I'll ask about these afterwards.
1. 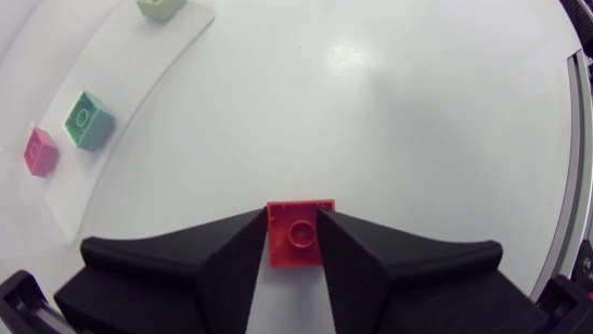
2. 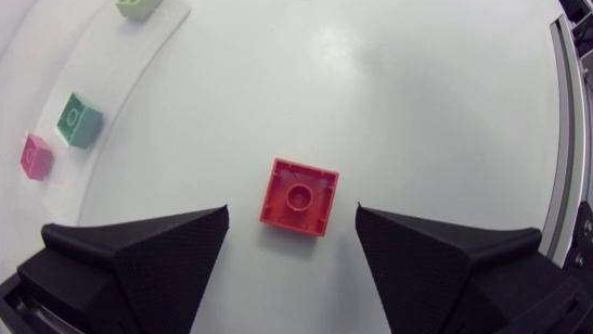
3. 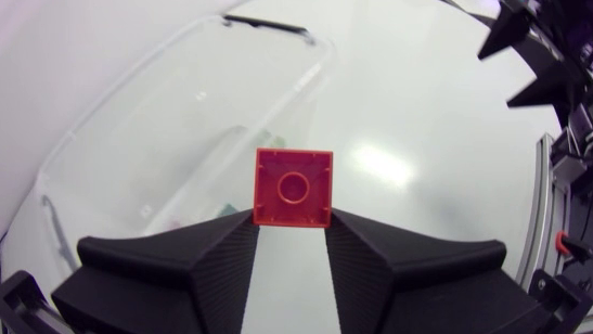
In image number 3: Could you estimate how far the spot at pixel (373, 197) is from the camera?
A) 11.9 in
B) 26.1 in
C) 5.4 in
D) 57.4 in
A)
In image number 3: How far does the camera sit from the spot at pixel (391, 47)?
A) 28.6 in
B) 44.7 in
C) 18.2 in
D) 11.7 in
C)
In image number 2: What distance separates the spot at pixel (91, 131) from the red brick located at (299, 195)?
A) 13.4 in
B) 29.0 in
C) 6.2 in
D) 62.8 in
C)
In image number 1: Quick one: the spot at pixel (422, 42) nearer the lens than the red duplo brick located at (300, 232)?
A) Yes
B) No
B)
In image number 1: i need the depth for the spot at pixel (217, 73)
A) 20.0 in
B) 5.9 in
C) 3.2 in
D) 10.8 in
B)
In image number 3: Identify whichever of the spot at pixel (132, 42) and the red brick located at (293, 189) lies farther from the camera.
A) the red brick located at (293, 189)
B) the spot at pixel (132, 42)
B)
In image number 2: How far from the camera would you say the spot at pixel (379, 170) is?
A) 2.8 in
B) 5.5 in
B)
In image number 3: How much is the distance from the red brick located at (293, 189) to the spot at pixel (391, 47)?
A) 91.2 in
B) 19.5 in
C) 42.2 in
B)
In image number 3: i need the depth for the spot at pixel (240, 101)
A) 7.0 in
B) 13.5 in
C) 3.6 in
B)
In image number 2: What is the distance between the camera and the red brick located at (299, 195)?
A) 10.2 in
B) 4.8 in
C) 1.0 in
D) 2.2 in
B)
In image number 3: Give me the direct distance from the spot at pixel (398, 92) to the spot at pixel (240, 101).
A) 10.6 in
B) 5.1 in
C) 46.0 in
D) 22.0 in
A)
